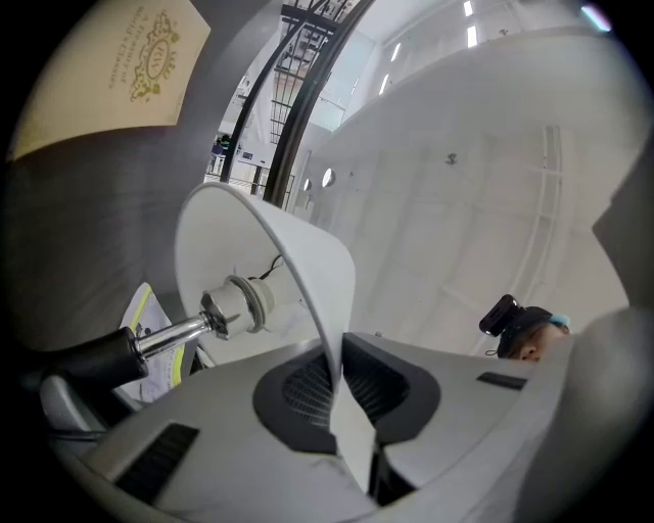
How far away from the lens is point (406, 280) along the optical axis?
8.449 ft

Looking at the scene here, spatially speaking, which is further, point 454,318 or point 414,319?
point 414,319

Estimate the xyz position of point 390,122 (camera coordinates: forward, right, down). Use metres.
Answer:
(2.500, 1.259, -2.933)

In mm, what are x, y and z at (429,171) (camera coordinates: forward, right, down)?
(2074, 1611, -1462)

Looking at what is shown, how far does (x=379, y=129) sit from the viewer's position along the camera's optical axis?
2771 mm

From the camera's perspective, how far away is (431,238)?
2188mm

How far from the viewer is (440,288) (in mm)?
2026

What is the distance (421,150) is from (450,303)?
100.89 inches

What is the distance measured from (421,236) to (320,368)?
2.748 meters

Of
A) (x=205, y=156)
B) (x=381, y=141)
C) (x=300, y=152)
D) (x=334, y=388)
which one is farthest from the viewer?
(x=300, y=152)

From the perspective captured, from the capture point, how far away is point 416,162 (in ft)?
7.398

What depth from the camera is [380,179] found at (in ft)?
9.729

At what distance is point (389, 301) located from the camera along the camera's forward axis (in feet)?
9.343

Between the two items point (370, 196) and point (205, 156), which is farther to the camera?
point (370, 196)

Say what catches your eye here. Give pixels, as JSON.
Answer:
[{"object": "socket", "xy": [239, 305]}]

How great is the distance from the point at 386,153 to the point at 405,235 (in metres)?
1.819

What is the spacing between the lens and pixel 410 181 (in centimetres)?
240.1

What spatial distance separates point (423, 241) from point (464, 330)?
148.3 cm
